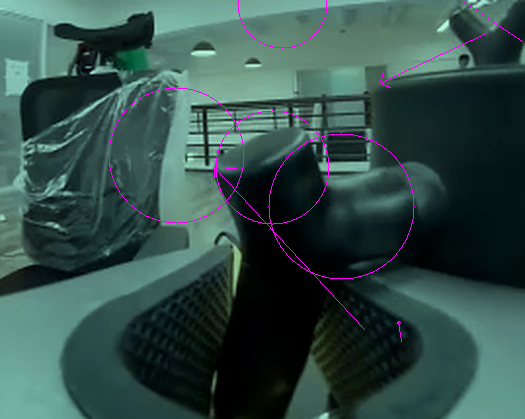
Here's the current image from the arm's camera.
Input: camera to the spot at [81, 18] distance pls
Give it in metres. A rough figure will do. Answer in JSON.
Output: {"value_m": 3.7}
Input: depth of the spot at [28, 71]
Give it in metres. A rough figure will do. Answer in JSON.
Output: {"value_m": 3.2}
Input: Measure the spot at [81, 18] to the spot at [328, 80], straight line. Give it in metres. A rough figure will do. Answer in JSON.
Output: {"value_m": 4.9}
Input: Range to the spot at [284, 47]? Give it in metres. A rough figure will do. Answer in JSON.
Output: {"value_m": 5.2}
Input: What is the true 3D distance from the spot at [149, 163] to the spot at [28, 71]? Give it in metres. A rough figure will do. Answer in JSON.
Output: {"value_m": 4.2}
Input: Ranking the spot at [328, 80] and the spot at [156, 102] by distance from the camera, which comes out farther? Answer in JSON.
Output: {"value": "spot at [328, 80]"}
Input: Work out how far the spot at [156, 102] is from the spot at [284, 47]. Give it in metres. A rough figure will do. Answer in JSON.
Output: {"value_m": 5.4}
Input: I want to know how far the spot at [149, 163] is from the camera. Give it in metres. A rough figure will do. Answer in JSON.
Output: {"value_m": 0.7}
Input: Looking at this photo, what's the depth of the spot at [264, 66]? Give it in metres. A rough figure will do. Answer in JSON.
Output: {"value_m": 5.5}
